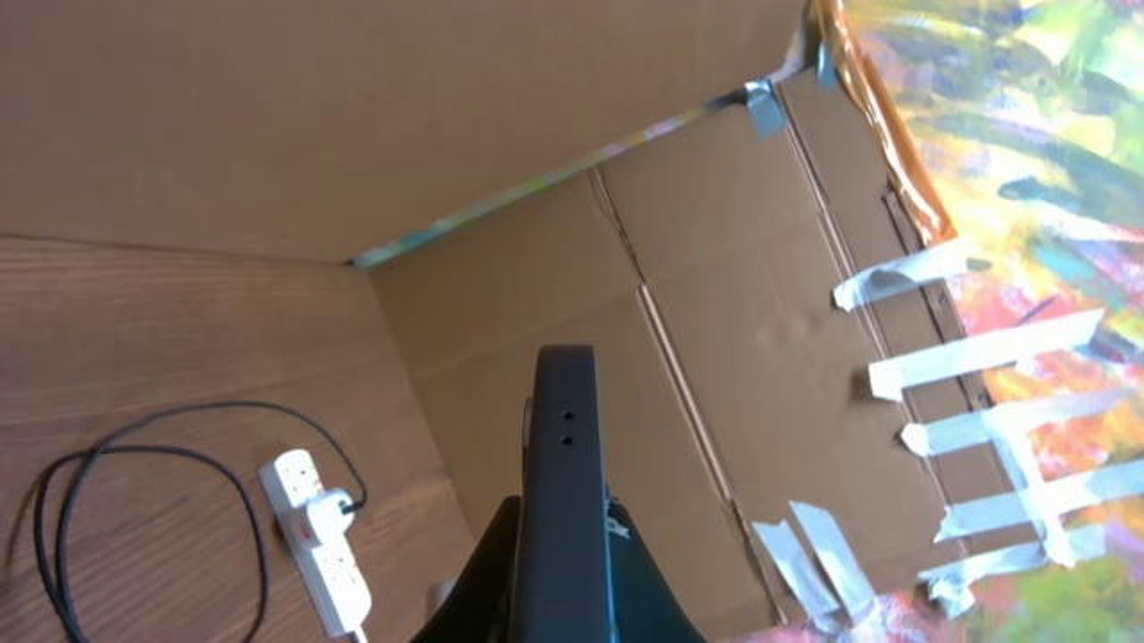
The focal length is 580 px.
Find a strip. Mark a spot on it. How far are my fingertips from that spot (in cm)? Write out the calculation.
Where the fingertips would meet: at (568, 527), depth ~ 9.5 cm
Strip: at (991, 349), depth ~ 88.0 cm
Ahead = object depth - fingertip depth = 88.0 - 9.5 = 78.5 cm
Right of the fingertips ~ 63.9 cm
Down from the fingertips ~ 0.8 cm
Total distance = sqrt(ahead**2 + right**2 + down**2) = sqrt(78.5**2 + 63.9**2 + 0.8**2) = 101.2 cm
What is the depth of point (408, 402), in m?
0.99
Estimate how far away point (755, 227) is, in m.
0.92
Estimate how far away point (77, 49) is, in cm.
33.6
